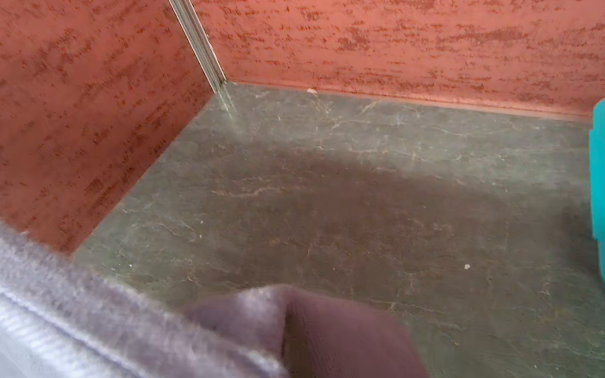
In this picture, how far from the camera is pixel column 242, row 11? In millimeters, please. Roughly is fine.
750 mm.
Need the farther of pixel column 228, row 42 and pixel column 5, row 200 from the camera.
Pixel column 228, row 42.
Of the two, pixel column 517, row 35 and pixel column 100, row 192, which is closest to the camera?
Pixel column 517, row 35.
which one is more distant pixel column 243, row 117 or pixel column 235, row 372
Pixel column 243, row 117.
